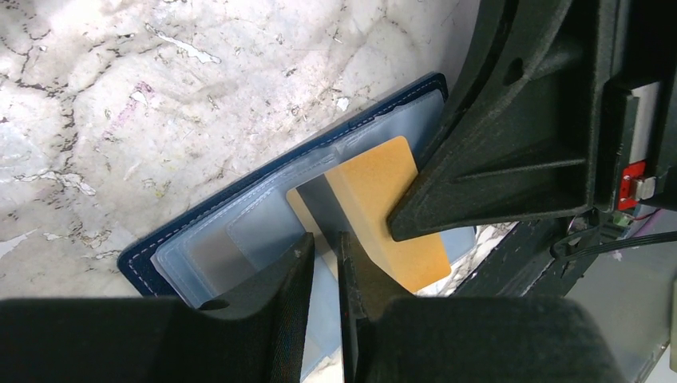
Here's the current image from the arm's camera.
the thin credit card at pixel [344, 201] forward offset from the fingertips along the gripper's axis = 12 millimetres
